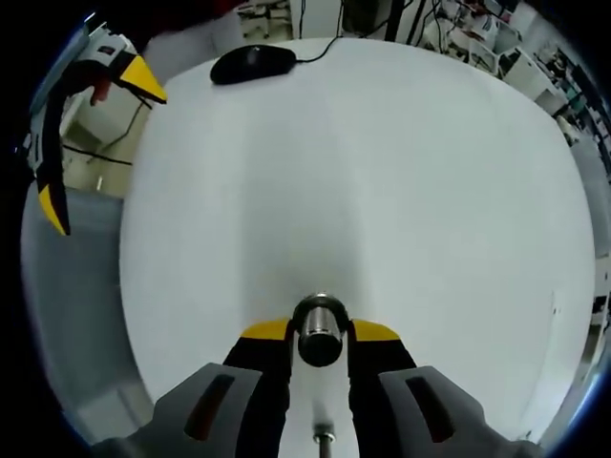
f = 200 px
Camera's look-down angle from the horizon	77°
